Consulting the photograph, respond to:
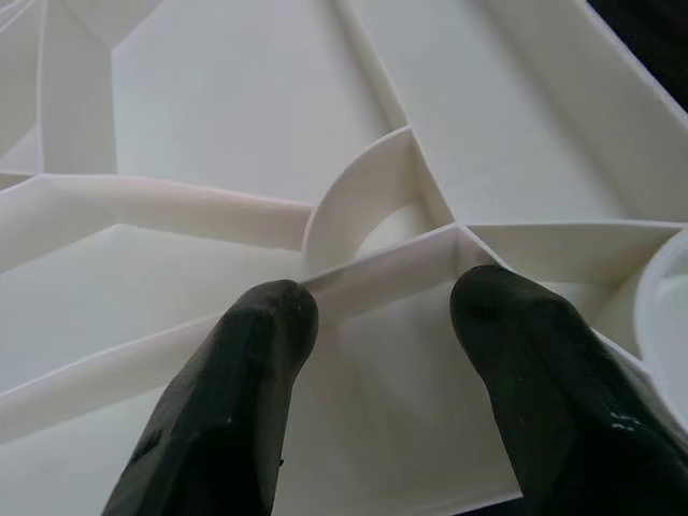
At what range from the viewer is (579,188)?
12.7 centimetres

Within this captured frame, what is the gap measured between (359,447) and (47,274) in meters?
0.128

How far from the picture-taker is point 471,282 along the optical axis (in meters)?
0.090

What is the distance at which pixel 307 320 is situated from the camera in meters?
0.095

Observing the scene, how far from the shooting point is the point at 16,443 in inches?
5.16

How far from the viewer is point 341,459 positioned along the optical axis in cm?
10.8

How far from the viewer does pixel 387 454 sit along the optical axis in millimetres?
104

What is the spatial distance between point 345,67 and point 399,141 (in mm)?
49

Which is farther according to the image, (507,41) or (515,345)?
(507,41)

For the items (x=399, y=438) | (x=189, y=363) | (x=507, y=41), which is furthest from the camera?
(x=507, y=41)

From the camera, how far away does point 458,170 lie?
129 millimetres

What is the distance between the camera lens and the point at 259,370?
0.065 metres

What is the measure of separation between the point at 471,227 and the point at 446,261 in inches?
0.42

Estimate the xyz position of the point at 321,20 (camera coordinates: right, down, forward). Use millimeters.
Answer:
(-11, -96, 174)

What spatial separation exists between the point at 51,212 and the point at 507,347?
6.24 inches

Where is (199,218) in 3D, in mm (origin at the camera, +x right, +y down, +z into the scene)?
(-49, -13, 144)

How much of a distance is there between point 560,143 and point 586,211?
0.088 feet

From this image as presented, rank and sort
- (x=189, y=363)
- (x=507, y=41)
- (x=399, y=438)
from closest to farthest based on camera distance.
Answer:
(x=189, y=363)
(x=399, y=438)
(x=507, y=41)

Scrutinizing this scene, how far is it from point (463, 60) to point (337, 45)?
5.0 centimetres

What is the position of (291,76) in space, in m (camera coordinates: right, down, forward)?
(-0.022, -0.070, 0.167)

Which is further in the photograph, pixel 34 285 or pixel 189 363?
pixel 34 285

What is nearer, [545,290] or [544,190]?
[545,290]

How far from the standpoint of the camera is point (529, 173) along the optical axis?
131 millimetres
